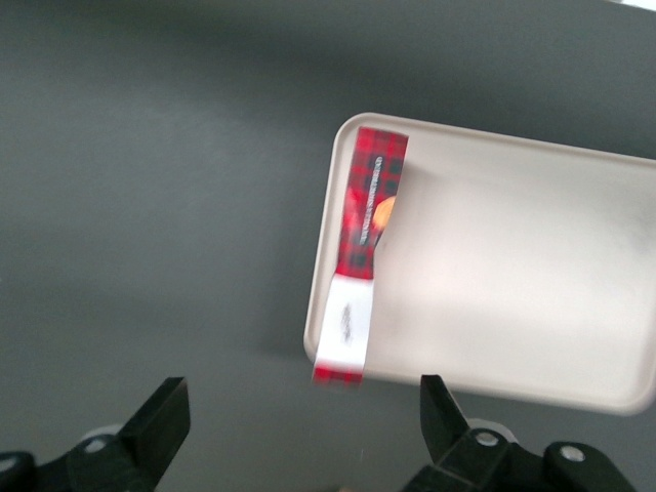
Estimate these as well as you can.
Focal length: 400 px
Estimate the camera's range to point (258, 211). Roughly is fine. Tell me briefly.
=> I'd say 41 centimetres.
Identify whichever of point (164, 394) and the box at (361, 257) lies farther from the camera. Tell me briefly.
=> The box at (361, 257) is deeper.
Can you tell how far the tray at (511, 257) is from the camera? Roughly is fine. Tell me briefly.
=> Its depth is about 41 centimetres.
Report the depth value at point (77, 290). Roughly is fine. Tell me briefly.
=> Around 42 centimetres.
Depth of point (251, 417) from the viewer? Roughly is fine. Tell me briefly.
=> The depth is 43 centimetres.
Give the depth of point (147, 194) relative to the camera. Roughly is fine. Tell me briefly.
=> 41 centimetres or so.
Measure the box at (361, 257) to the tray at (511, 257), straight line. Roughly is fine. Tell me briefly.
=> About 19 centimetres.
